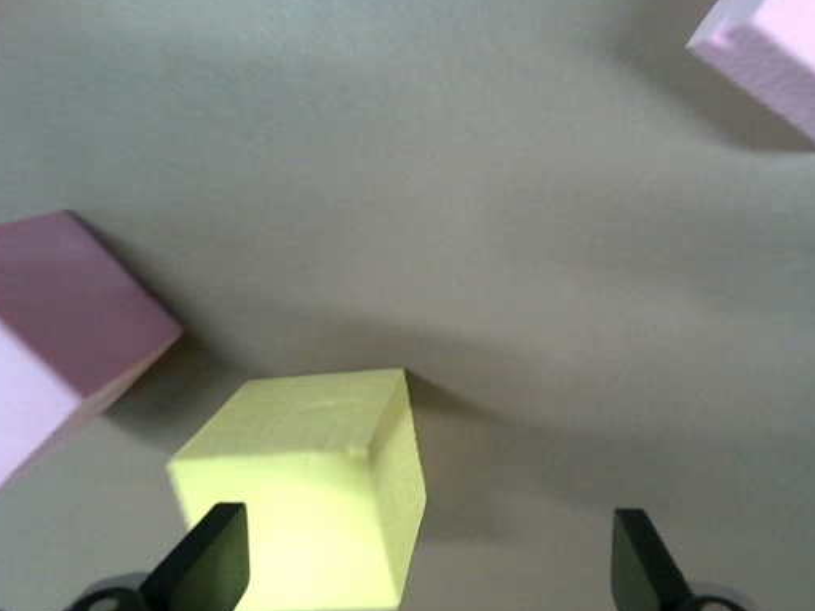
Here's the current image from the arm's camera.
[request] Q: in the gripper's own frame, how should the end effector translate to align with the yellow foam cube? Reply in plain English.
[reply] Depth aside, aligning with the yellow foam cube needs a move of 3.5 centimeters to the left and 1.7 centimeters up.
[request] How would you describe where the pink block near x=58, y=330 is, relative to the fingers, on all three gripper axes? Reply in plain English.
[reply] Reaching the pink block near x=58, y=330 means the fingers travel 12.0 centimeters to the left, 5.2 centimeters up and 3.4 centimeters forward.
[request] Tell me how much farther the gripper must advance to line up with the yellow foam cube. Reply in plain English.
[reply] Only counting the approach direction, the yellow foam cube is forward of the fingertip plane by 2.1 centimeters.
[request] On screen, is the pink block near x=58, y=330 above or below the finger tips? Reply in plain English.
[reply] In the picture, the pink block near x=58, y=330 is above the finger tips.
